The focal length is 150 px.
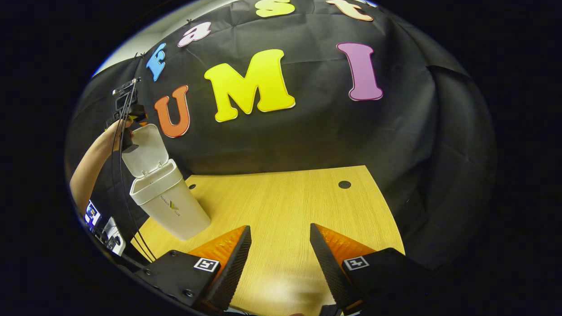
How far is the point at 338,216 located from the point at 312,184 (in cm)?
21.0

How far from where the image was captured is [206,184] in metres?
0.720

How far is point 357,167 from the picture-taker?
0.630m

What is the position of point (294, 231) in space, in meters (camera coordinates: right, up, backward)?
(0.043, -0.255, -0.386)

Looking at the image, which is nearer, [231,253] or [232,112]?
[231,253]

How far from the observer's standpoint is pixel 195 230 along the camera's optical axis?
0.393 metres

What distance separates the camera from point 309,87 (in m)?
0.454

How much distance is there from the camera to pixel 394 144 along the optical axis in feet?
1.584

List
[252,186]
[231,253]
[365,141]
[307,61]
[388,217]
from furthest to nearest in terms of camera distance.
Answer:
[252,186] → [365,141] → [307,61] → [388,217] → [231,253]

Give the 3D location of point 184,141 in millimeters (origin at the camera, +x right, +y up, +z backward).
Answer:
(-524, 110, -647)

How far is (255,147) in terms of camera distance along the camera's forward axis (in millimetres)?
627

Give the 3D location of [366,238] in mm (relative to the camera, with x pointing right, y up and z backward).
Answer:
(246, -256, -295)

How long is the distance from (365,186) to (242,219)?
1.636 feet

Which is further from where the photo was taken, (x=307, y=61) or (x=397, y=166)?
(x=397, y=166)

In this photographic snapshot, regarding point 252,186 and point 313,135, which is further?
point 252,186

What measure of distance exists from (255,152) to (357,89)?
52.3 cm

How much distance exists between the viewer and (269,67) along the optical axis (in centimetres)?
43.4

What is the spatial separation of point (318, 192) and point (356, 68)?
22.24 inches

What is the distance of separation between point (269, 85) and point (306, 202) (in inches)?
20.23

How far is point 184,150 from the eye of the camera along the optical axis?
26.69 inches

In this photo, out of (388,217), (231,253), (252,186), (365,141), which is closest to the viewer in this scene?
(231,253)

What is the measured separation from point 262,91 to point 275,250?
1.984 feet

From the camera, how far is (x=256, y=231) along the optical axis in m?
0.402
